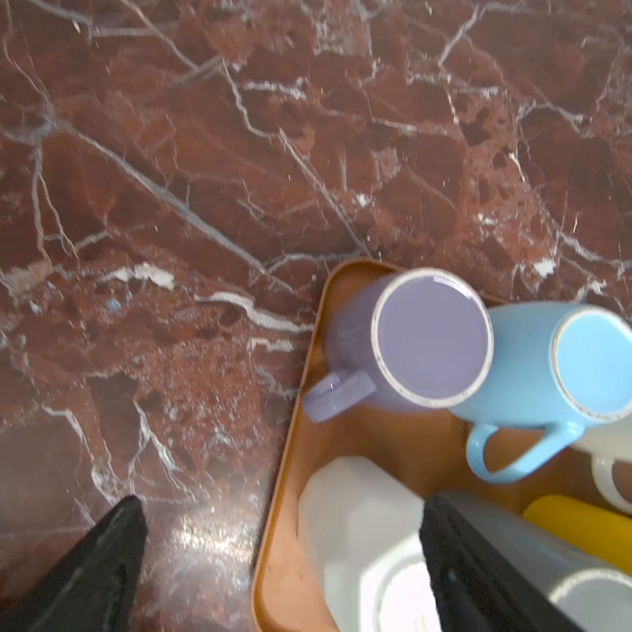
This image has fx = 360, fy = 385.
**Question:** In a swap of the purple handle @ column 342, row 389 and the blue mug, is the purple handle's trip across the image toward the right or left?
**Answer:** right

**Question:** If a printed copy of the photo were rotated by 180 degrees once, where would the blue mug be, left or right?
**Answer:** left

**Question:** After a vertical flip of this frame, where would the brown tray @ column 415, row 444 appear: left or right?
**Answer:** right

